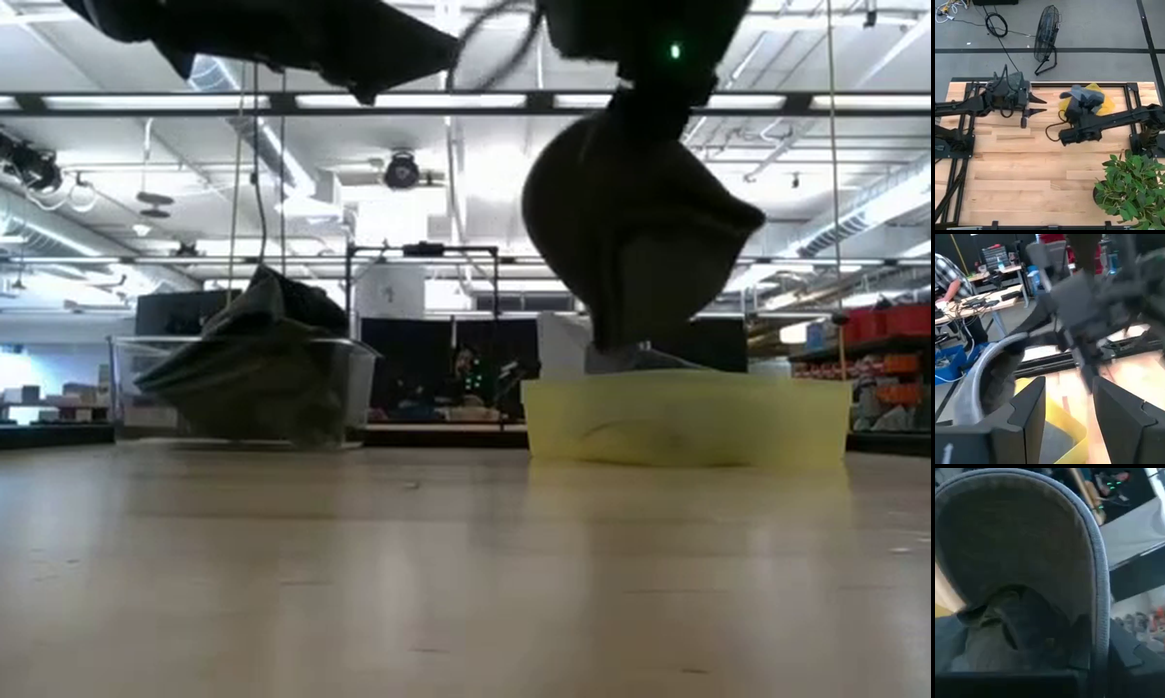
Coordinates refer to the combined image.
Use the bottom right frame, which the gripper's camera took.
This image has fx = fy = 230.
Seen from the camera, the crown at (1021, 623) lies at a depth of fifteen centimetres.
From where the picture was taken, the spot at pixel (1023, 606) is about fifteen centimetres away.
Of the spot at pixel (1007, 494) and the spot at pixel (1108, 643), the lower depth value goes to the spot at pixel (1108, 643).
The camera is separated from the spot at pixel (1005, 584) by sixteen centimetres.
For the spot at pixel (1137, 488) versus the spot at pixel (1030, 685), closer to the camera is the spot at pixel (1030, 685).
The distance separating the spot at pixel (1108, 643) and the crown at (1021, 623) is roughly eight centimetres.
The scene depth at the spot at pixel (1156, 544) is four hundred fifty-six centimetres.
The distance separating the spot at pixel (1156, 544) and the spot at pixel (1137, 488) is roughly one hundred seventy-nine centimetres.
